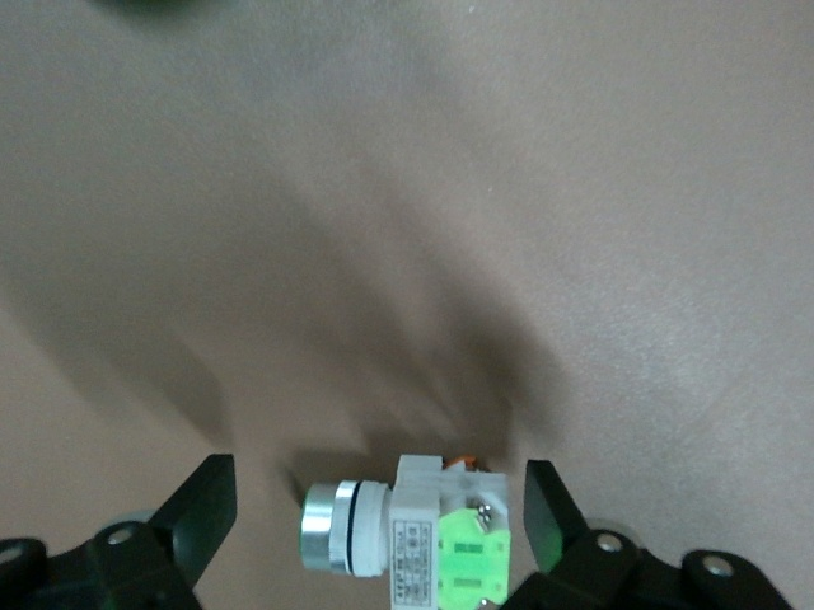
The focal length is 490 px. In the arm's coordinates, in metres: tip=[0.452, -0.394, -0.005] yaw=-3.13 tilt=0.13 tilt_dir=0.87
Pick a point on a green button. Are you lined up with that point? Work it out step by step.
Green button: pixel (412, 540)
Going straight down, the gripper lands at: (380, 496)
Error right in the image ≈ 0.013 m
Error up in the image ≈ 0.003 m
Image right, in the arm's axes = (cos(yaw), sin(yaw)) = (cos(-3.13), sin(-3.13)) = (-1.000, -0.012)
Image up, in the arm's axes = (-sin(yaw), cos(yaw)) = (0.012, -1.000)
Move = error right · image right + error up · image up = 0.013 · (-1.000, -0.012) + 0.003 · (0.012, -1.000) = (-0.013, -0.003) m
Goal = tip + move = (0.452, -0.394) + (-0.013, -0.003) = (0.439, -0.397) m
Length of the move = √((-0.013)² + (-0.003)²) = 0.013 m
Lined up (within 0.02 m)? 0.013 < 0.02, so yes
